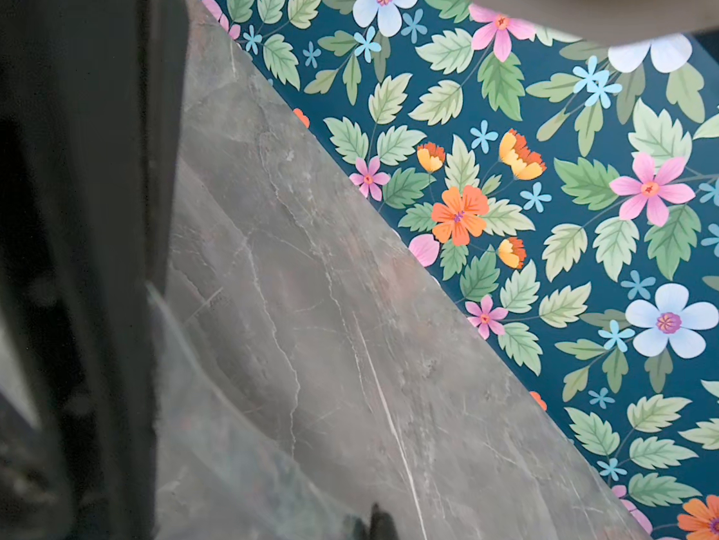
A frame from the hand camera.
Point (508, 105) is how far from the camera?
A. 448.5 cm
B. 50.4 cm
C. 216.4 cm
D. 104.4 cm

B. 50.4 cm

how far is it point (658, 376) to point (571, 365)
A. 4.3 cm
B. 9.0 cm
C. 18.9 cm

B. 9.0 cm

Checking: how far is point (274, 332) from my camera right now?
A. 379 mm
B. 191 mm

A. 379 mm

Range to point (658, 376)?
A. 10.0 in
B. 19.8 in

B. 19.8 in

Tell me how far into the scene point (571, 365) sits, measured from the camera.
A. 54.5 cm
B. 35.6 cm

A. 54.5 cm

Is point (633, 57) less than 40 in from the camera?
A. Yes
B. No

A. Yes

